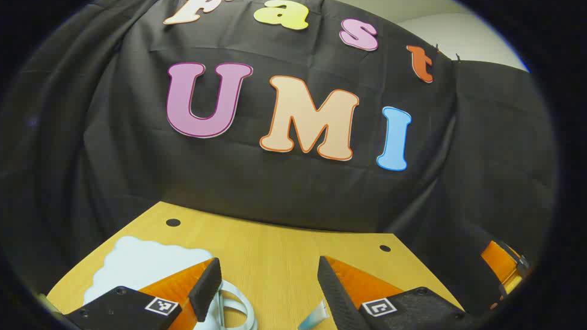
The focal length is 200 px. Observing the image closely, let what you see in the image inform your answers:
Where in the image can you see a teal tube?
(314, 317)

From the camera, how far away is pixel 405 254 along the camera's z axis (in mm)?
631

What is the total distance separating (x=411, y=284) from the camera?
1.431 ft

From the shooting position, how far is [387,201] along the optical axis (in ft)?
2.394

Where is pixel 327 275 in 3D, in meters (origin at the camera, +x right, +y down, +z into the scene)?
(0.027, 0.089, 0.115)

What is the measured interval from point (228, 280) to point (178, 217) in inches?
13.38

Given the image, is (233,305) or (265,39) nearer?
(233,305)

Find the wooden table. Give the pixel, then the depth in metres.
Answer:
[272, 258], 0.502 metres

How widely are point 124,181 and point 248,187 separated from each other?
1.843 ft

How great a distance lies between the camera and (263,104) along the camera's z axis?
59.7cm

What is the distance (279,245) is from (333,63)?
752 mm

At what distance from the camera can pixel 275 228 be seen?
0.683m

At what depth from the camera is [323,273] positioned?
124 millimetres

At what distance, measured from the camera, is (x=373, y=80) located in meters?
0.658

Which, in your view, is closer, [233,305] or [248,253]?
[233,305]

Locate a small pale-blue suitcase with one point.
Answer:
[145,264]

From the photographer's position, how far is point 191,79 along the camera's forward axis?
538 millimetres

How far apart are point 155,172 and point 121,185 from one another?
0.212 metres

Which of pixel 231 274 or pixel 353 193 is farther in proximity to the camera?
pixel 353 193

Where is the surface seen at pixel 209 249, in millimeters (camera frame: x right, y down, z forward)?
(-238, 275, 467)
